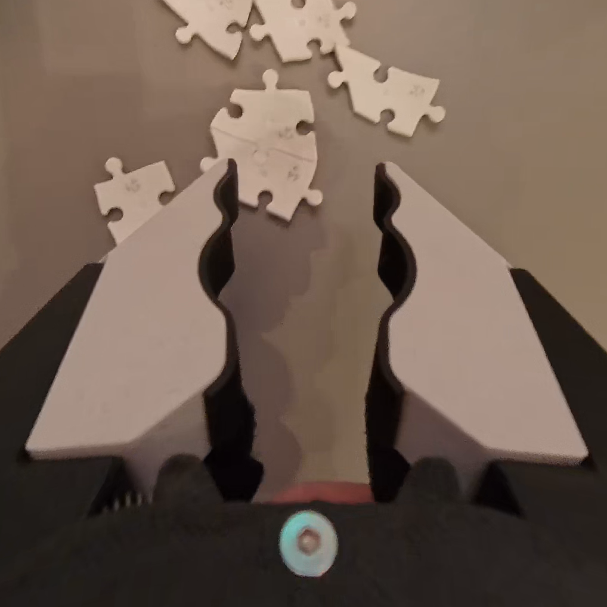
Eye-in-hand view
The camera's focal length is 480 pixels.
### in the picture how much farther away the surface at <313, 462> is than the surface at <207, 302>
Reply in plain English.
How much farther the surface at <313, 462> is than the surface at <207, 302> from the camera: 9.5 cm.

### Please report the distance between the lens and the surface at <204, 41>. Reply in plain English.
The surface at <204, 41> sits 16.6 cm from the camera.

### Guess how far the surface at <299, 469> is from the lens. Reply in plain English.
The surface at <299, 469> sits 18.1 cm from the camera.

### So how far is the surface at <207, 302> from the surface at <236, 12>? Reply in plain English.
Straight-line distance, the surface at <207, 302> to the surface at <236, 12>: 13.4 cm.

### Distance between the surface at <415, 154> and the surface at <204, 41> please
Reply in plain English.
As the crow flies, the surface at <415, 154> to the surface at <204, 41> is 9.1 cm.

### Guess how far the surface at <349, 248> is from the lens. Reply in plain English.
The camera sees the surface at <349, 248> at a depth of 17.3 cm.

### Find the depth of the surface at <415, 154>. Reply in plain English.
The distance between the camera and the surface at <415, 154> comes out to 16.9 cm.

